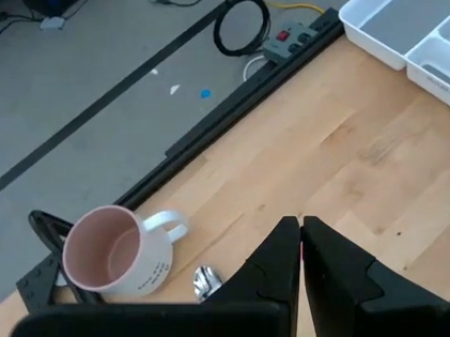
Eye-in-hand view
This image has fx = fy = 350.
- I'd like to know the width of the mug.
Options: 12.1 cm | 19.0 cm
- 12.1 cm
